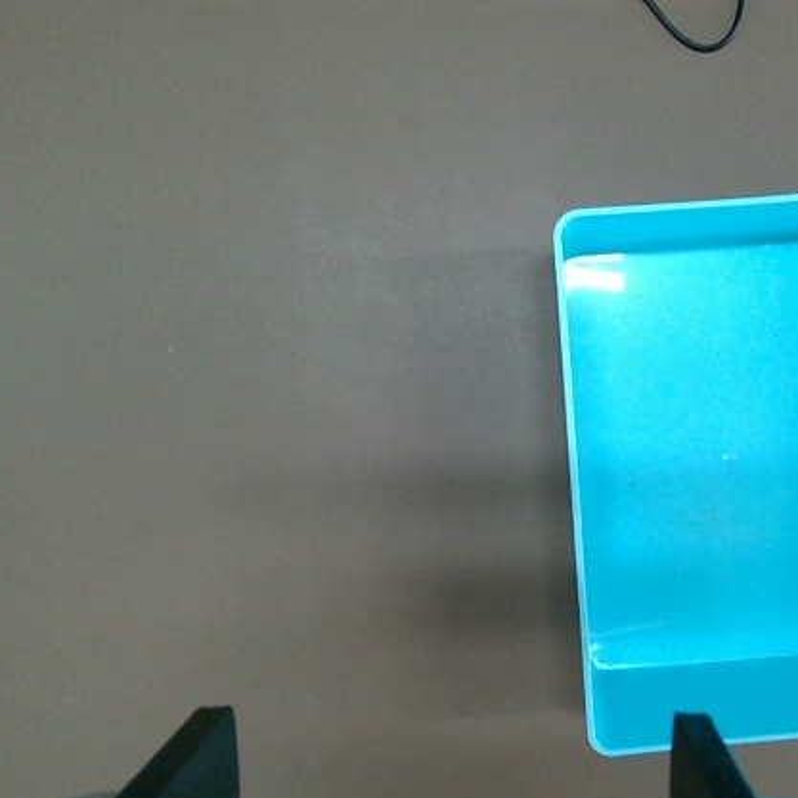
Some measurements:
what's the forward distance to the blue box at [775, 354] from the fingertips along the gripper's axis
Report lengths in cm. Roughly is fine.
Roughly 36 cm.

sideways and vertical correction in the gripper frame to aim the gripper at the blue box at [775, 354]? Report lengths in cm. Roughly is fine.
20 cm right, then 9 cm up.

